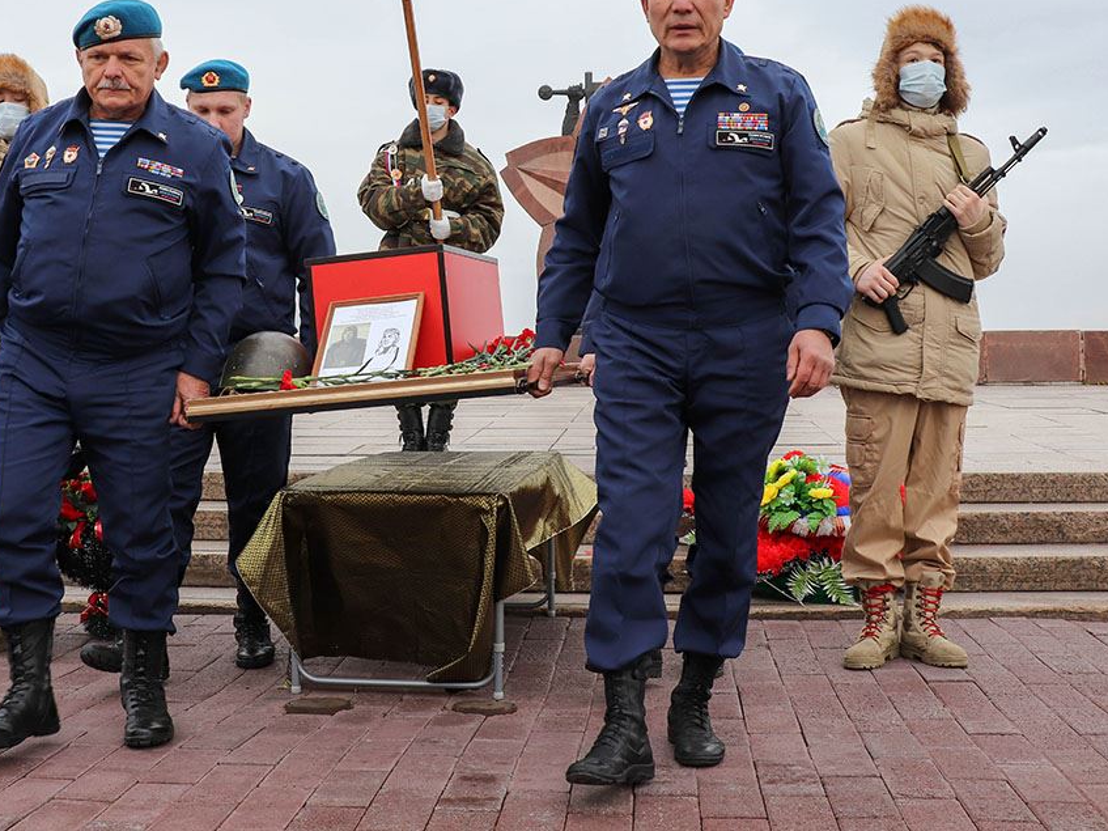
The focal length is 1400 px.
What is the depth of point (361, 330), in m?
4.242
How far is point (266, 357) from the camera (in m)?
4.266
